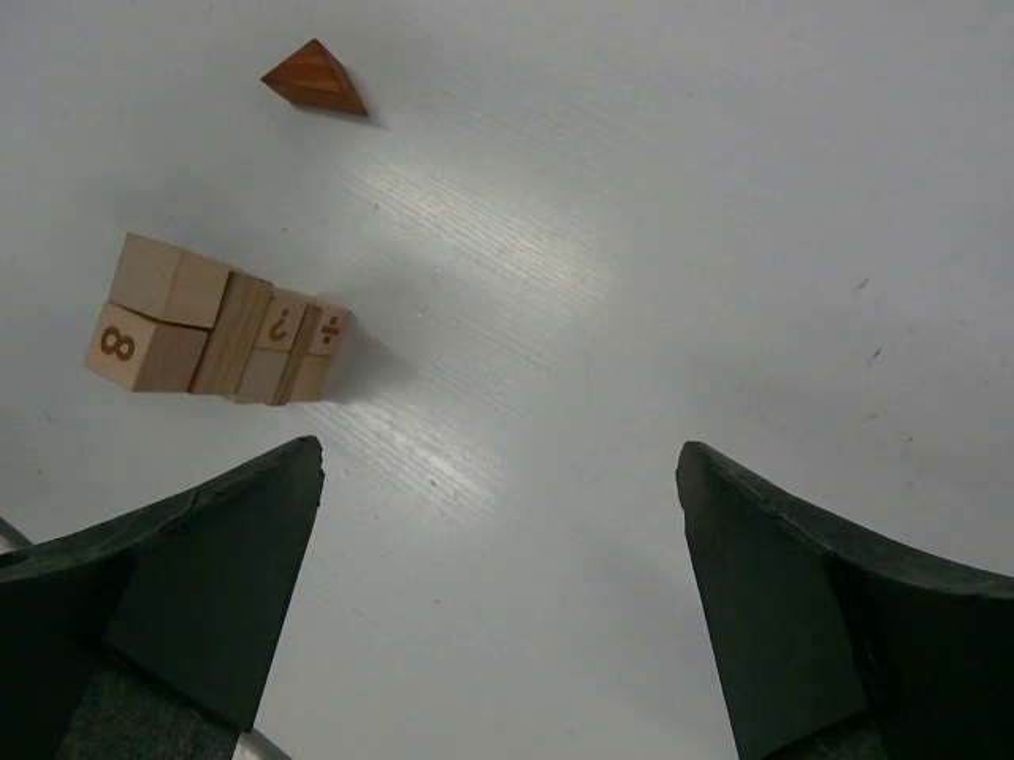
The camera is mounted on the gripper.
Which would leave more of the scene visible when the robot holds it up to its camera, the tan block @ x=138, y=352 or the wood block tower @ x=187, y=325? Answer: the tan block
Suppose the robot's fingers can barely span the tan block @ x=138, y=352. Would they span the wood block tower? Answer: no
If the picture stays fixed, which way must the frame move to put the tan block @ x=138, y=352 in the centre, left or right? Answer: left
